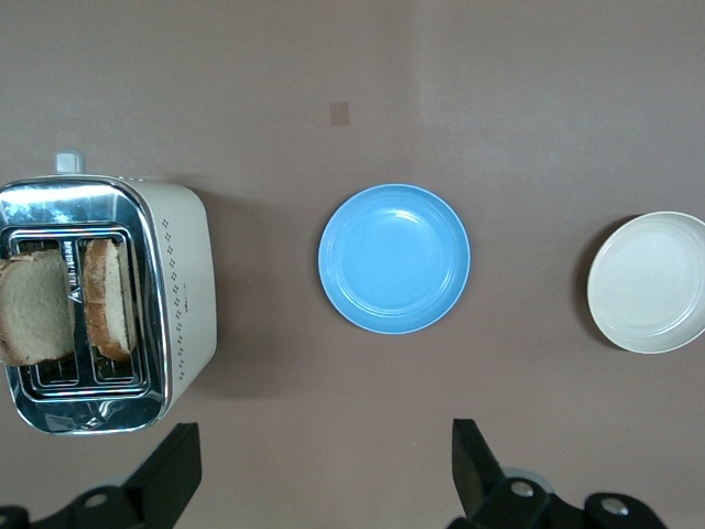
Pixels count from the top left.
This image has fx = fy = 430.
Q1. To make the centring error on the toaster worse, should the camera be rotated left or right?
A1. Right

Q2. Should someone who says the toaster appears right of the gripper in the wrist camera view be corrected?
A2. Yes

